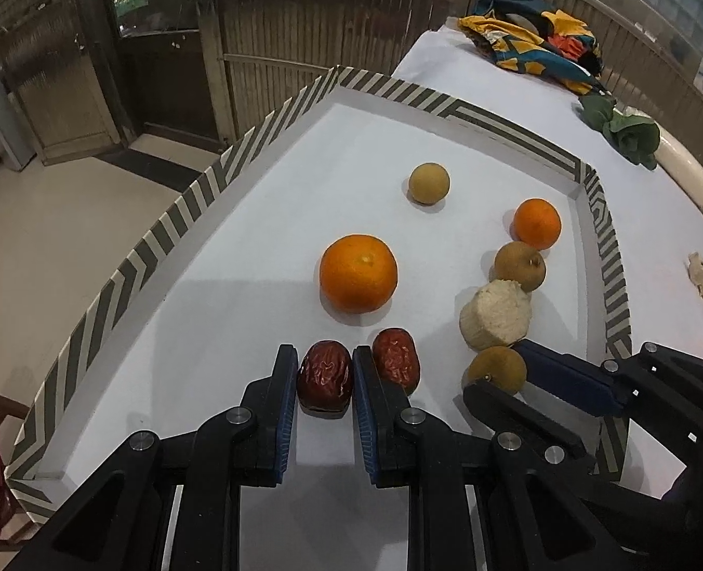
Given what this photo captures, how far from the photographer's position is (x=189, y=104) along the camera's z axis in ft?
3.725

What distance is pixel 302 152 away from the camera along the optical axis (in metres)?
0.199

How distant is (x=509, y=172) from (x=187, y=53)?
4.269ft

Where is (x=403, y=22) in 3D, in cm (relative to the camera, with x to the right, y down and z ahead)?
(13.8, -60.1, 54.5)

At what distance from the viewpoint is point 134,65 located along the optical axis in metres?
1.005

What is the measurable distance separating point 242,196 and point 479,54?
1.580ft

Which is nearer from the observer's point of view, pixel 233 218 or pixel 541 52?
pixel 233 218

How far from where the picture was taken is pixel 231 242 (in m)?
0.157

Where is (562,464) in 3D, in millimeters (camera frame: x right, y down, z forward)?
(54, 44, 58)

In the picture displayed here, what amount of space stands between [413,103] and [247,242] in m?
0.168

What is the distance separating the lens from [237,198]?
0.166m

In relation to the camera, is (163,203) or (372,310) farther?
(163,203)

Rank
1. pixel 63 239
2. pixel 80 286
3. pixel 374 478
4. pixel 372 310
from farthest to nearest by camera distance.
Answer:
pixel 63 239 > pixel 80 286 > pixel 372 310 > pixel 374 478

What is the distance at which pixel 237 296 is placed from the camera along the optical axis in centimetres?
14.2

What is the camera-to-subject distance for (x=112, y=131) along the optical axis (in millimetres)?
1222

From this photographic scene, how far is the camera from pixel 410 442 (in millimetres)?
74

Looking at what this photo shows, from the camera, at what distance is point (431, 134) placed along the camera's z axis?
0.748 ft

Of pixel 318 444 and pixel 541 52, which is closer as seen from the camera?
pixel 318 444

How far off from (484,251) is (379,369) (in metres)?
0.100

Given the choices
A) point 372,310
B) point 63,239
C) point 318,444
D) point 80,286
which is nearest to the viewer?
point 318,444

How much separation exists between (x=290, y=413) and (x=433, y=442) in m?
0.045

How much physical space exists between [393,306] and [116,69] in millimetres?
1811

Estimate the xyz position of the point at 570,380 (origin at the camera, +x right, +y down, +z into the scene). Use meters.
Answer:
(0.090, 0.038, 0.104)
